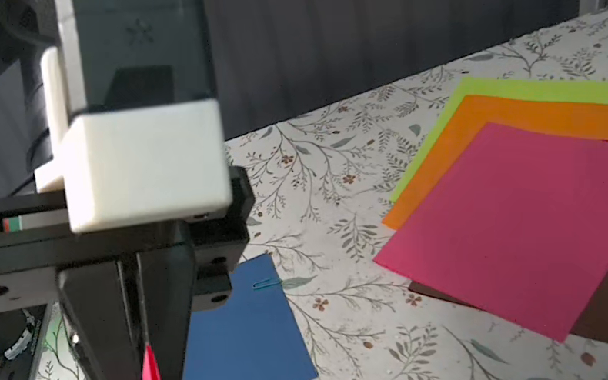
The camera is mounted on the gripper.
Calculate the distance from the point at column 349, row 168 to the point at column 156, row 348. [millimeters] Number only. 486
I need to know which of the point at column 407, row 245 and the point at column 156, row 348 is farther from the camera. point at column 407, row 245
Checking: how far is the point at column 298, row 228 from my camera right now? [millimeters] Number only. 569
closest to cam between the point at column 349, row 168 and the point at column 171, row 25? point at column 171, row 25
Which is closest to the camera between the point at column 220, row 251 and the point at column 301, row 156? point at column 220, row 251
